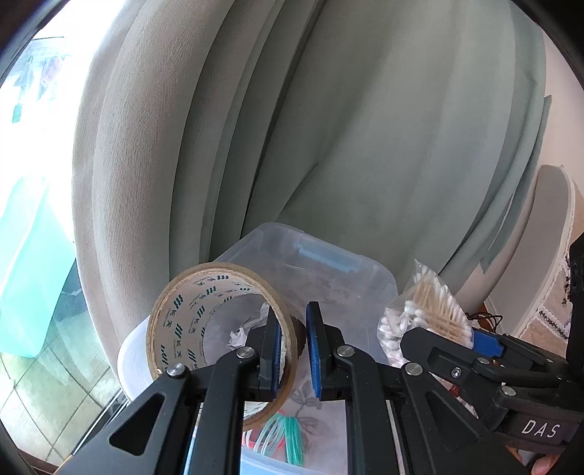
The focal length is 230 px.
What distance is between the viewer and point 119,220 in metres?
0.125

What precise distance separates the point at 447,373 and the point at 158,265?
227 millimetres

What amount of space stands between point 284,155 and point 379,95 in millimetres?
217

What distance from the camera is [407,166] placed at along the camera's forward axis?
364 mm

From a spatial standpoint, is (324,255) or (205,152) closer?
(205,152)

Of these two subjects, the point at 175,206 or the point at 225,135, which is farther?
the point at 225,135

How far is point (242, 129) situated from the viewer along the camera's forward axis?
0.344m

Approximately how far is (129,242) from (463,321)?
26.1 cm

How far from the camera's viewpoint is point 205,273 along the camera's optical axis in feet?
0.371

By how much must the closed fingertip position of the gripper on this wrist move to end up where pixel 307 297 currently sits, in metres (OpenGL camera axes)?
(0.028, -0.041, -0.231)

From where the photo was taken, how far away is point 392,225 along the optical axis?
0.446 meters

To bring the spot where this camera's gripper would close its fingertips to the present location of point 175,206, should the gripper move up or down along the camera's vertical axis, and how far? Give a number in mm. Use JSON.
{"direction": "up", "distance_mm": 78}

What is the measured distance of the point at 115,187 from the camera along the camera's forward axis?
113 millimetres

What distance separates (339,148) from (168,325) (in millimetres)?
379

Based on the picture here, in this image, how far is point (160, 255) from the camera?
18.0cm

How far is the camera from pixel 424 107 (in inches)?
11.62

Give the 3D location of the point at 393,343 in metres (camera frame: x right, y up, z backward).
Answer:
(0.067, -0.060, -0.126)

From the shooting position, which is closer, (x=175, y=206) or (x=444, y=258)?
(x=175, y=206)

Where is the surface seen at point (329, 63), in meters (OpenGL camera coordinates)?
(0.071, 0.345, -0.301)

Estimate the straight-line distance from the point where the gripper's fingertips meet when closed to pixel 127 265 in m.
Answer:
0.133

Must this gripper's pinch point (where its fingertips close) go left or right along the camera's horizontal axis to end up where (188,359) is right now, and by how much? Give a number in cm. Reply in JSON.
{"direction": "left", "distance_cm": 6.9}

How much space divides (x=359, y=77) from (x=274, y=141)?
0.211m

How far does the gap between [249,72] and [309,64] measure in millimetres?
134

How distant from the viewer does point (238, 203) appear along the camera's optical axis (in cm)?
43.3

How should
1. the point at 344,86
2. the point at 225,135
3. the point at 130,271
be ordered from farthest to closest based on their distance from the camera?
the point at 344,86
the point at 225,135
the point at 130,271

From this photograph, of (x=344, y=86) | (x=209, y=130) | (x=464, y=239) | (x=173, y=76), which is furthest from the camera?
(x=464, y=239)

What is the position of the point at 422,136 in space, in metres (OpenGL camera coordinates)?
(0.248, 0.215, -0.329)
